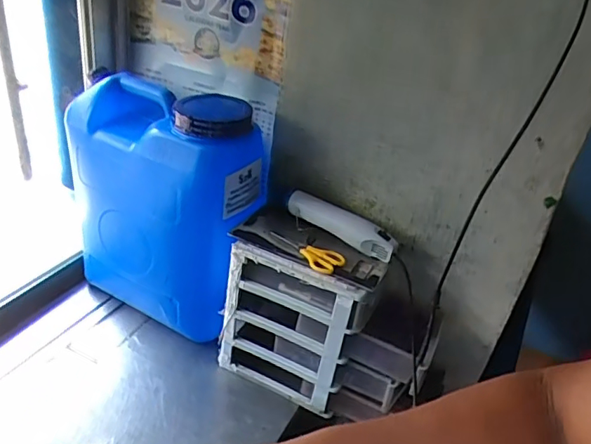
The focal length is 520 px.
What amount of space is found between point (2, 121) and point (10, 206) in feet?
0.819

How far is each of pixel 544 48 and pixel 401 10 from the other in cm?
28.0

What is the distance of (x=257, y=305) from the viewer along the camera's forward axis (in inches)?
33.30

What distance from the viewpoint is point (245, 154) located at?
2.718 feet

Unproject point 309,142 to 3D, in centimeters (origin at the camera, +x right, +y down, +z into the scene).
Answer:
(2.3, -13.0, 85.3)

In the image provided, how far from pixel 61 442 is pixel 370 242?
565 mm

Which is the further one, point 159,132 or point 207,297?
point 207,297

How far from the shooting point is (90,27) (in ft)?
3.139

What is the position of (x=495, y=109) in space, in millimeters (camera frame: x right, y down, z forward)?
(281, -157, 733)

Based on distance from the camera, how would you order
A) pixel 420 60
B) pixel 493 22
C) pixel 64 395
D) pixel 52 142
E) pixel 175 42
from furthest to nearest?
pixel 52 142 > pixel 175 42 > pixel 64 395 > pixel 420 60 > pixel 493 22

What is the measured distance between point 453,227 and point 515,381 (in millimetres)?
446

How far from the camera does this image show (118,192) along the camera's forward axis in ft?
2.888

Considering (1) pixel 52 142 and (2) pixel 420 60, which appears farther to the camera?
(1) pixel 52 142

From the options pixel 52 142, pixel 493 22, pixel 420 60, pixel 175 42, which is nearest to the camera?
pixel 493 22

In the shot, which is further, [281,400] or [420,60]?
[281,400]

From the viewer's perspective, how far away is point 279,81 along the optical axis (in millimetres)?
879

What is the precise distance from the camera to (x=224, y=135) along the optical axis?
78.2 cm

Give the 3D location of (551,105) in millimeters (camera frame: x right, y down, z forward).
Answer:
(323, -147, 659)

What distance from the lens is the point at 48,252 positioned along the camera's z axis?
1.574 meters

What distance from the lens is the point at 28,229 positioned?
1552 millimetres

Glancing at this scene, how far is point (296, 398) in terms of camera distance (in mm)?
893

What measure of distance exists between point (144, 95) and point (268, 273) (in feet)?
1.206

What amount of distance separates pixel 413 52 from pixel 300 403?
59.0 centimetres
